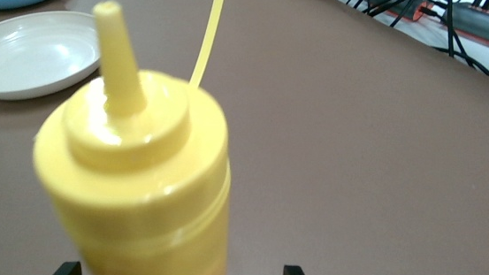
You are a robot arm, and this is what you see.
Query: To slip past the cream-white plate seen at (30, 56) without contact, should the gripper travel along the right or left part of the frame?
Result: right
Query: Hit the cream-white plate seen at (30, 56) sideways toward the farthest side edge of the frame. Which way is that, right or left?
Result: right
